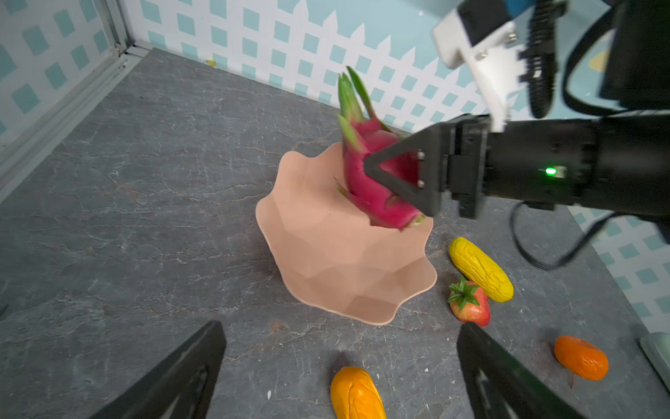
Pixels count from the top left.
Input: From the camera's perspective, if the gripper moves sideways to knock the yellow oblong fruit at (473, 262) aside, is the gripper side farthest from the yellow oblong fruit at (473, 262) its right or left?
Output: left
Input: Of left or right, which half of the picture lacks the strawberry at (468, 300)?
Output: left
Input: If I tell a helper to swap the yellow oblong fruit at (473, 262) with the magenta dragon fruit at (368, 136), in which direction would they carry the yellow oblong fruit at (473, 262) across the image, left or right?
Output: left
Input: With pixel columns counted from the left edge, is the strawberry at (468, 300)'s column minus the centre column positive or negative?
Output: positive
